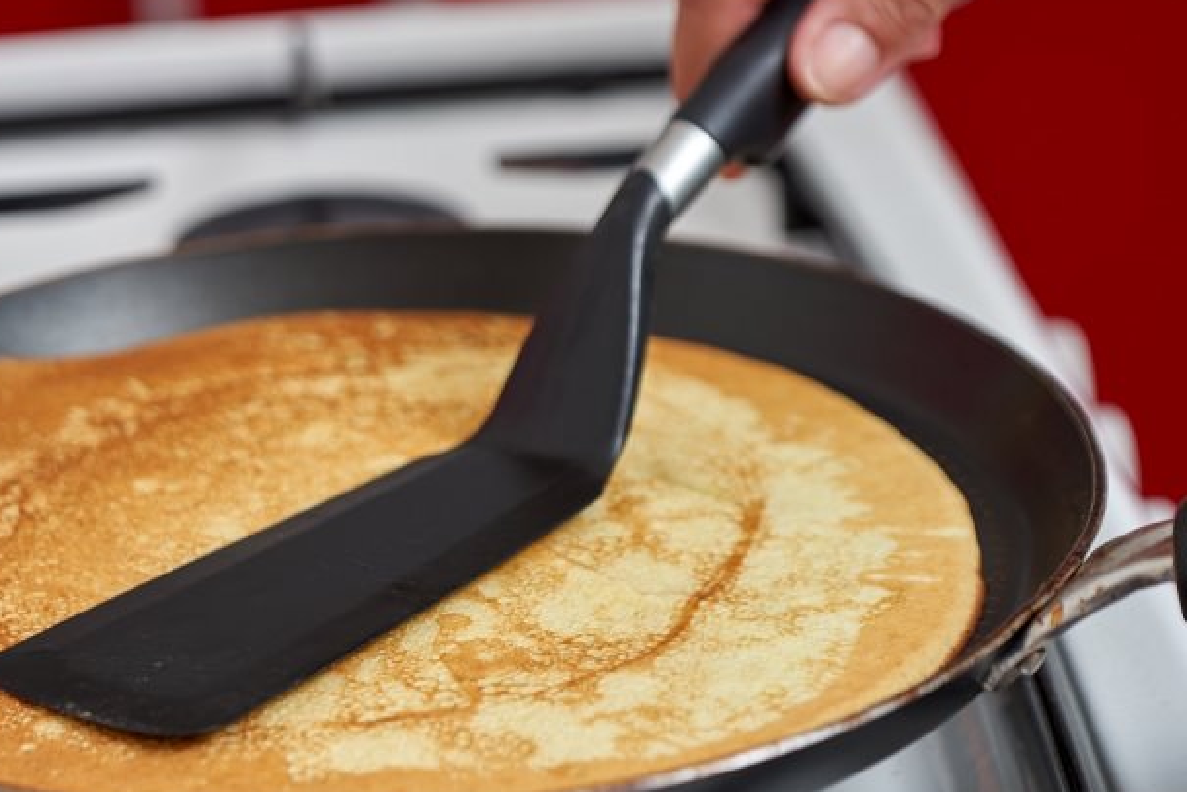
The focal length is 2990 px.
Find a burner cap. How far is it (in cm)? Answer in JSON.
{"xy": [318, 215], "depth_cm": 73.2}
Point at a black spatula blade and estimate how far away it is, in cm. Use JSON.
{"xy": [291, 594], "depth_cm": 50.7}
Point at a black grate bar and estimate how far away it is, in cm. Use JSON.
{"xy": [154, 112], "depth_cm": 80.1}
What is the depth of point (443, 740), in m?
0.474
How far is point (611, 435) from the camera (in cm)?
55.7
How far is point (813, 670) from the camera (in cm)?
49.2
